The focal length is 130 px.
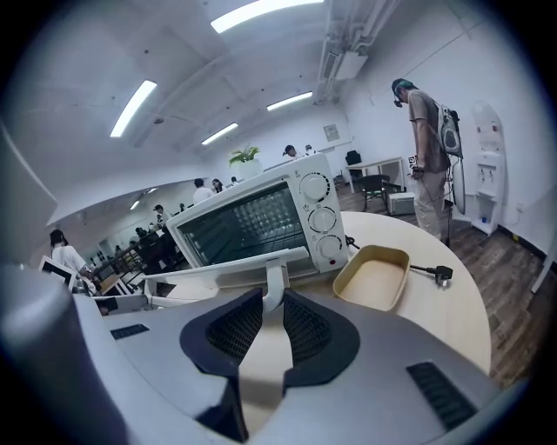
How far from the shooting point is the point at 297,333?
0.260 ft

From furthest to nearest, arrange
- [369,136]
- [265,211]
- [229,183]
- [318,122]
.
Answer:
[229,183], [318,122], [369,136], [265,211]

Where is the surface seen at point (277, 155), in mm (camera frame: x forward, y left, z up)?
(4142, -23, 2304)

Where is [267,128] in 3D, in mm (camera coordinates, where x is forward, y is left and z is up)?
(3815, 295, 3172)

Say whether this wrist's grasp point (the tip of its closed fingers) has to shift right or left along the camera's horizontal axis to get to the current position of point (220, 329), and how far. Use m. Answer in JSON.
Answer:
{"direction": "left", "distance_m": 0.025}

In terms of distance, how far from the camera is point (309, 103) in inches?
131.10

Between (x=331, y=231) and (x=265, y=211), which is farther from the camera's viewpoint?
(x=265, y=211)

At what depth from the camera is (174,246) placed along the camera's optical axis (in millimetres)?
2235

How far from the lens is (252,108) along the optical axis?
10.085 feet

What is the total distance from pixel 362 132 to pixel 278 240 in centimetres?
435.0

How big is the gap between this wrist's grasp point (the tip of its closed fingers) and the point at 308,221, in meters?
0.165

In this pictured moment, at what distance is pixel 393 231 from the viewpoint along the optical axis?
0.332 metres

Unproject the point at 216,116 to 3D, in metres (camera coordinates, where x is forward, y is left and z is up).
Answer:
(2.899, 1.685, 2.989)

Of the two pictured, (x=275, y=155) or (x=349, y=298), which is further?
(x=275, y=155)

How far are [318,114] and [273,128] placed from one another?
1.554 m

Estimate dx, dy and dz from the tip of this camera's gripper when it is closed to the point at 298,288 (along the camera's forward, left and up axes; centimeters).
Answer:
(18.9, -6.1, -10.3)

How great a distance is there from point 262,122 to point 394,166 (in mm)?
4030

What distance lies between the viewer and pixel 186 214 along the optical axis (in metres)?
0.277

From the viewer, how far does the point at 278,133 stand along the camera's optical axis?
3860 mm

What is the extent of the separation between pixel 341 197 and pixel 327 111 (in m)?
3.014

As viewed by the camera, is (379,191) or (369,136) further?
(369,136)

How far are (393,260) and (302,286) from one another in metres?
0.221

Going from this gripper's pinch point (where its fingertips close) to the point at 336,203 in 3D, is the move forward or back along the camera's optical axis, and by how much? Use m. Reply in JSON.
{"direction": "forward", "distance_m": 0.121}

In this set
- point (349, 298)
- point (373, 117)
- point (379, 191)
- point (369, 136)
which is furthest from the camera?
point (369, 136)

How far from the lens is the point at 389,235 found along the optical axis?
32.6 centimetres

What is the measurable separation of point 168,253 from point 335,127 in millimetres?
5680

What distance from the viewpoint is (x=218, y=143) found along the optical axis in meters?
4.128
